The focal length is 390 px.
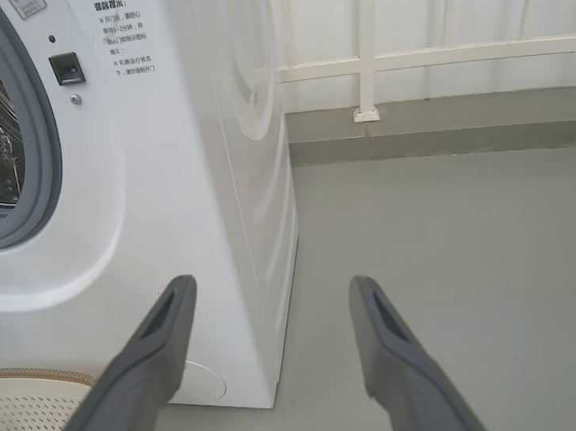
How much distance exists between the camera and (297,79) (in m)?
1.01

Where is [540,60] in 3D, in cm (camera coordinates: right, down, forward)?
(66.3, -40.8, 106.4)

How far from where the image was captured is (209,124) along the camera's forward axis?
0.29m

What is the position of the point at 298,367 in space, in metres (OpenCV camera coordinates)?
(0.014, 0.220, 0.559)

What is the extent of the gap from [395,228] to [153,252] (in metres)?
0.56

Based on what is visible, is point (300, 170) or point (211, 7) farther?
point (300, 170)

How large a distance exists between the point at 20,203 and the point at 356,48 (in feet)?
2.92

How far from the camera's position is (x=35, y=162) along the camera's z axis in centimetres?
31.9

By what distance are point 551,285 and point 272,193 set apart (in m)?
0.47

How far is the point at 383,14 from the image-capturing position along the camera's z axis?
3.211ft

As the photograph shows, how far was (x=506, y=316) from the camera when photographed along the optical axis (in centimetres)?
59.4

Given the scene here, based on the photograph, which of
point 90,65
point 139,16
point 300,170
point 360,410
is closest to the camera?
point 139,16

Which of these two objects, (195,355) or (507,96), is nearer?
(195,355)

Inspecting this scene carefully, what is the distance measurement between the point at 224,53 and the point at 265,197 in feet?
0.62

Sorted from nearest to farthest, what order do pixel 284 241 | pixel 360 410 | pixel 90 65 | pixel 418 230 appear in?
pixel 90 65, pixel 360 410, pixel 284 241, pixel 418 230

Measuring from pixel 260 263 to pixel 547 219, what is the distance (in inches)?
24.32

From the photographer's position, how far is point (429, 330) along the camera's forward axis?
1.929ft

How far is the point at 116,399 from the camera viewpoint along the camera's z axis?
0.06m

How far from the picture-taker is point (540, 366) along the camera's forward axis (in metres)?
0.52

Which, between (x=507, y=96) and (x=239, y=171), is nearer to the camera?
(x=239, y=171)

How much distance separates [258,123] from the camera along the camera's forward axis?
0.47m

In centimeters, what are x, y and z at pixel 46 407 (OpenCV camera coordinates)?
(-31.3, 25.0, 47.2)

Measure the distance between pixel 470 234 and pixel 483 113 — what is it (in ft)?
1.44
